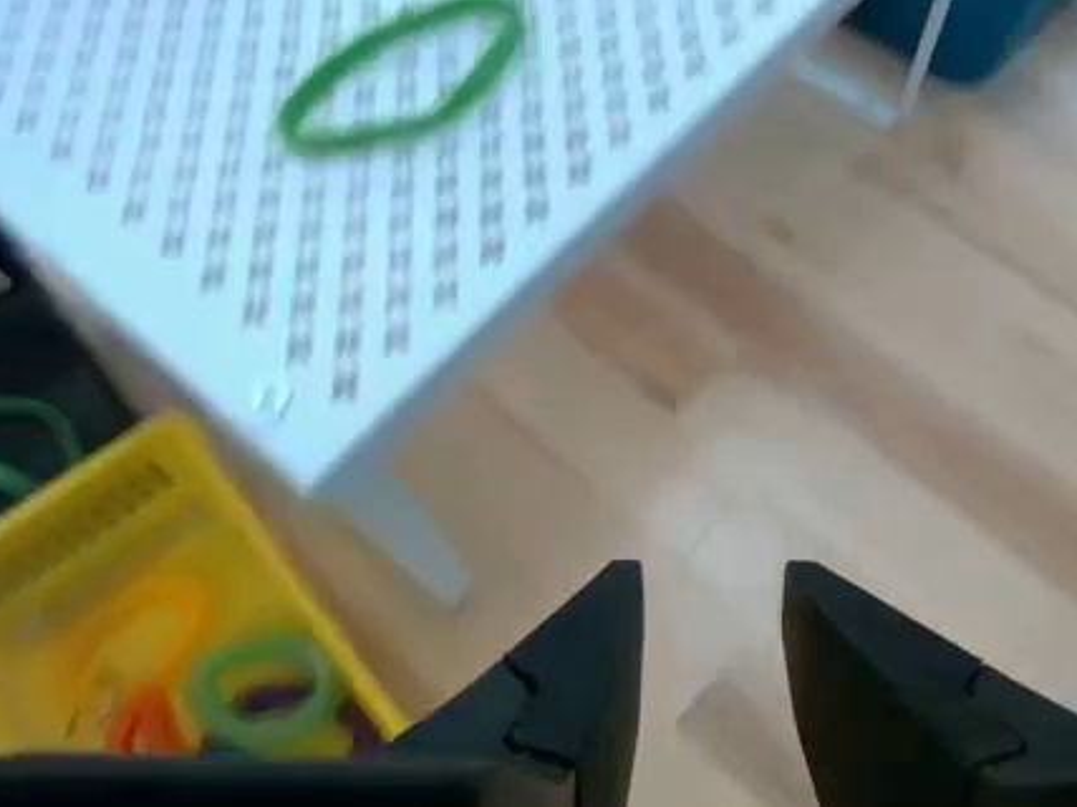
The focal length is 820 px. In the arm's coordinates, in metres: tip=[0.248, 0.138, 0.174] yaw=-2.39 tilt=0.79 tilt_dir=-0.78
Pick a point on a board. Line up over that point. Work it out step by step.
Board: pixel (397, 223)
Where the gripper would land: (689, 735)
Gap right in the image: about -0.073 m
Gap up in the image: about 0.109 m
Image right, in the arm's axes = (cos(yaw), sin(yaw)) = (cos(-2.39), sin(-2.39)) = (-0.731, -0.683)
Image up, in the arm's axes = (-sin(yaw), cos(yaw)) = (0.683, -0.731)
Move = gap right * image right + gap up * image up = -0.073 * (-0.731, -0.683) + 0.109 * (0.683, -0.731) = (0.128, -0.030) m
New position = tip + move = (0.248, 0.138) + (0.128, -0.030) = (0.376, 0.108) m
Distance to move = sqrt(0.128^2 + (-0.030)^2) = 0.131 m
Already lined up (within 0.02 m)? 0.131 >= 0.02, so no
